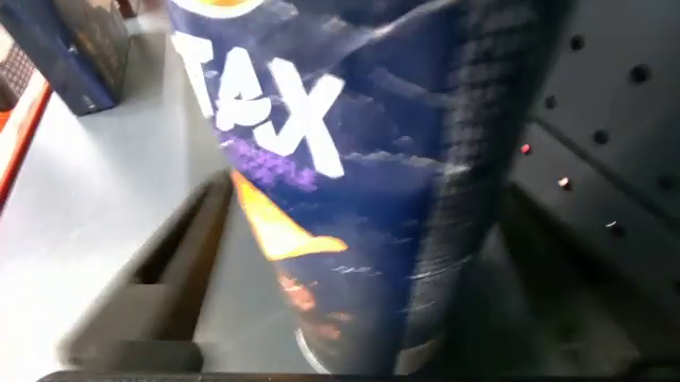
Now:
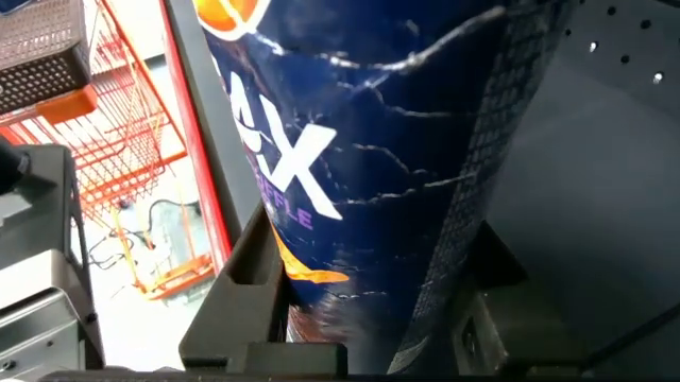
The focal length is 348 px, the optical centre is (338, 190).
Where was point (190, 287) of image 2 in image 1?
hidden
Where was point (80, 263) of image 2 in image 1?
out of view
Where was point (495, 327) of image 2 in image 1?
on the gripper
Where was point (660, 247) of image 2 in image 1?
out of view
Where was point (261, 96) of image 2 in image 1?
on the gripper
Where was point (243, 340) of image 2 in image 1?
on the gripper
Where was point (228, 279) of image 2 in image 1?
on the gripper
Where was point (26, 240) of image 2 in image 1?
out of view
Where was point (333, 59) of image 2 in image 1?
moved
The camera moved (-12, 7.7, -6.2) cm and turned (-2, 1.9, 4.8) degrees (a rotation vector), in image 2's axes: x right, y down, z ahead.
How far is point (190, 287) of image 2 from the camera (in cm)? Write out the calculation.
In image 1: hidden, so can't triangulate
Estimated depth ≈ 122.5 cm
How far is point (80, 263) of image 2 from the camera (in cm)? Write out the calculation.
In image 1: out of view, so can't triangulate
Estimated depth ≈ 38.8 cm
